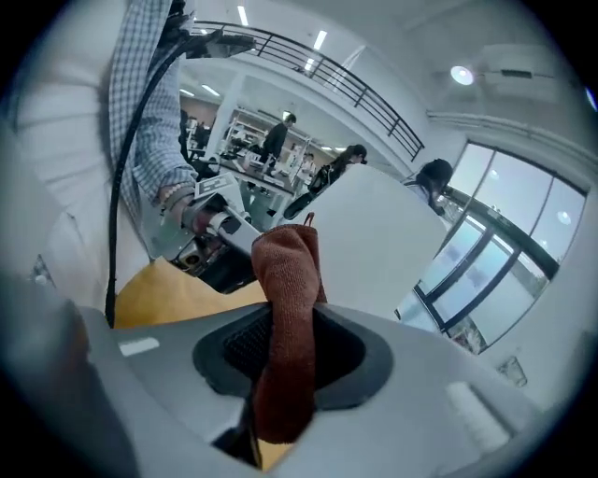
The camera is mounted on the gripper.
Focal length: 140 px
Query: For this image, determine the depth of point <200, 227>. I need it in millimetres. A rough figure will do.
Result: 157 mm
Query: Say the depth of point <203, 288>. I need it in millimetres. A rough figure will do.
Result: 292 mm
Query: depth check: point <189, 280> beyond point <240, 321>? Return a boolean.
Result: true
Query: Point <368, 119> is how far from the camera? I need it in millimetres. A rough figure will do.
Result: 2584 mm
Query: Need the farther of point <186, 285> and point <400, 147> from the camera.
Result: point <400, 147>
